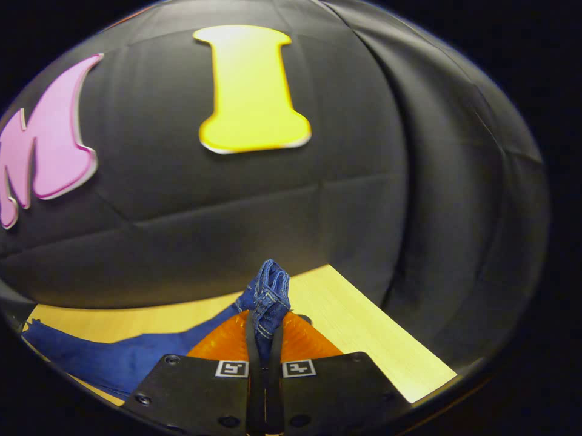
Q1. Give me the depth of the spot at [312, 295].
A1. Roughly 41.8 cm.

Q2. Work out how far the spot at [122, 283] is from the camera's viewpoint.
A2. Roughly 27.2 cm.

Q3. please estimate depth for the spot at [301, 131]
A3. Roughly 31.0 cm.

